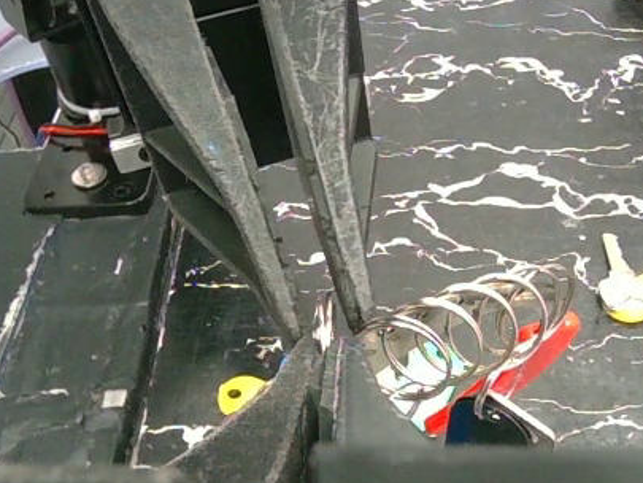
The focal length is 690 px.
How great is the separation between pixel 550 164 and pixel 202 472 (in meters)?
0.35

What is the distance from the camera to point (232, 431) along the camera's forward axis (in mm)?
92

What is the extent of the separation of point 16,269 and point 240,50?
229 millimetres

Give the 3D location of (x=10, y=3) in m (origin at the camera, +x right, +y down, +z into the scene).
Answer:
(-0.156, -0.119, 0.359)

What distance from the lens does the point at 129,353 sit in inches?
12.67

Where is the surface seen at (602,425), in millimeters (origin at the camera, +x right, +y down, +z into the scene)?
(116, 76, 274)

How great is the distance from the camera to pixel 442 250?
346mm

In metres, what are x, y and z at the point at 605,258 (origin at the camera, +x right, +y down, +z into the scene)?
(0.141, 0.008, 0.334)

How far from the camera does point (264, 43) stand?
187 mm

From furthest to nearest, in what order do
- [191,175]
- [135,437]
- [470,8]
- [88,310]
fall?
[470,8] → [88,310] → [135,437] → [191,175]

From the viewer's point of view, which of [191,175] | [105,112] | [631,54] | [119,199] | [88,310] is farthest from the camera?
[631,54]

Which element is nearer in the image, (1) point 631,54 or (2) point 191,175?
(2) point 191,175

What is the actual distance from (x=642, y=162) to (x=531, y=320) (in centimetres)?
24.3

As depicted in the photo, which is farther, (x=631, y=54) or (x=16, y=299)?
(x=631, y=54)

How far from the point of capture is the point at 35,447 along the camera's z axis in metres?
0.29

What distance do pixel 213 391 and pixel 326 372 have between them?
19.5 cm

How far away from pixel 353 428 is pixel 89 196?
1.081 ft

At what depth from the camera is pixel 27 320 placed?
0.34m

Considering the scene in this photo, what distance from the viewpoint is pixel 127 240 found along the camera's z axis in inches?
14.65

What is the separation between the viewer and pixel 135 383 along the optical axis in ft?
1.02

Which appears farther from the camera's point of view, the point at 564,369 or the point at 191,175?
the point at 564,369

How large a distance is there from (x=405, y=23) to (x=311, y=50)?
0.37m

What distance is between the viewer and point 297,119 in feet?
0.50
